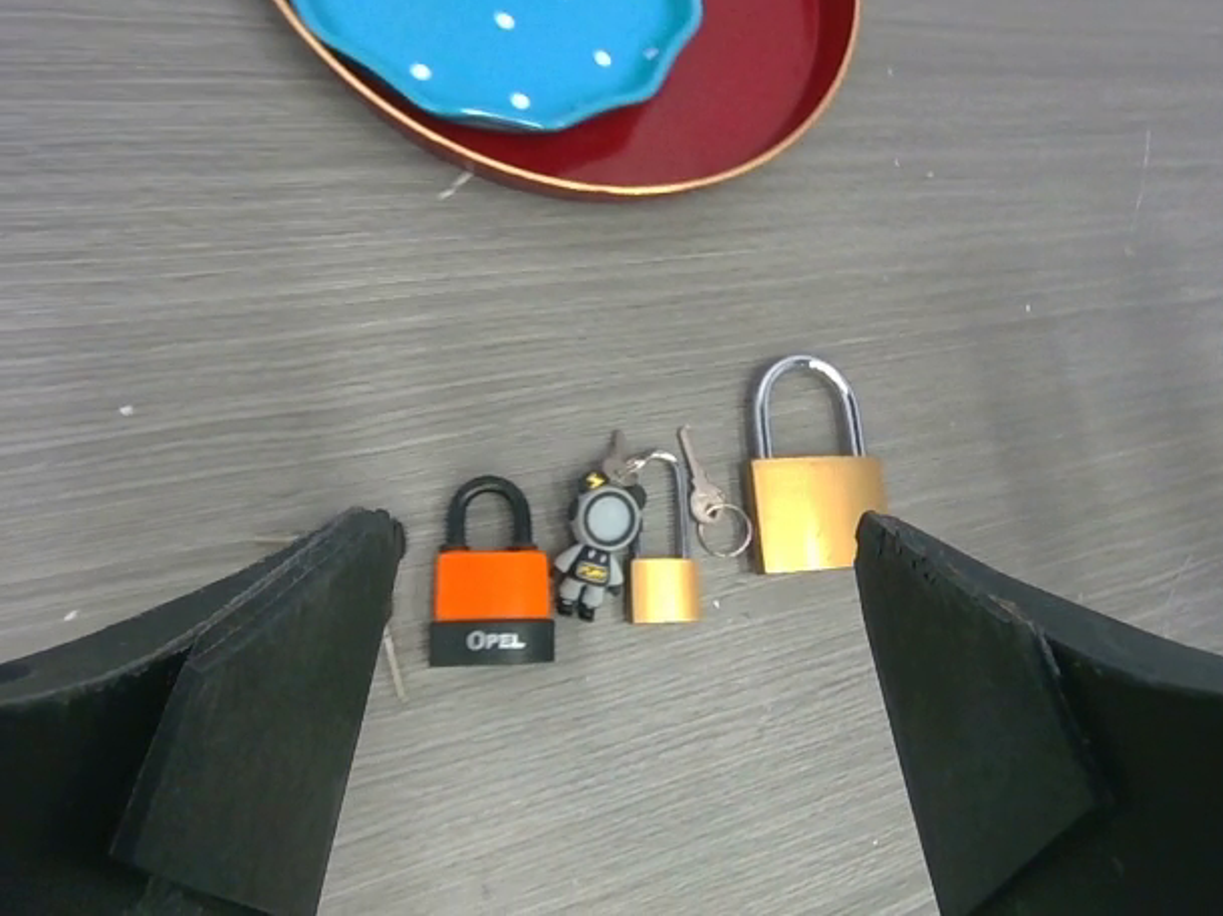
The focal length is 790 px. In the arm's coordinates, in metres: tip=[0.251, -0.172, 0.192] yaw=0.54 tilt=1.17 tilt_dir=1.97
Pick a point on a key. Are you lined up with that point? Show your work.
Key: at (701, 497)
Where the gripper would land if it went straight down: (500, 596)
Offset right in the image: about 0.088 m
Offset up in the image: about 0.046 m
Image right, in the arm's axes = (cos(yaw), sin(yaw)) = (cos(0.54), sin(0.54)) = (0.858, 0.514)
Image up, in the arm's axes = (-sin(yaw), cos(yaw)) = (-0.514, 0.858)
Move = offset right * image right + offset up * image up = 0.088 * (0.858, 0.514) + 0.046 * (-0.514, 0.858) = (0.052, 0.085) m
New position = tip + move = (0.251, -0.172) + (0.052, 0.085) = (0.303, -0.087) m
Length of the move = sqrt(0.052^2 + 0.085^2) = 0.100 m
Lined up (within 0.02 m)? 0.100 >= 0.02, so no
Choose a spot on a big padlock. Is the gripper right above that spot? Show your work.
Big padlock: at (816, 515)
Where the gripper would land if it went straight down: (500, 596)
Offset right in the image: about 0.136 m
Offset up in the image: about 0.038 m
Image right, in the arm's axes = (cos(yaw), sin(yaw)) = (cos(0.54), sin(0.54)) = (0.858, 0.514)
Image up, in the arm's axes = (-sin(yaw), cos(yaw)) = (-0.514, 0.858)
Move = offset right * image right + offset up * image up = 0.136 * (0.858, 0.514) + 0.038 * (-0.514, 0.858) = (0.097, 0.103) m
New position = tip + move = (0.251, -0.172) + (0.097, 0.103) = (0.348, -0.069) m
Length of the move = sqrt(0.097^2 + 0.103^2) = 0.141 m
Lined up (within 0.02 m)? 0.141 >= 0.02, so no
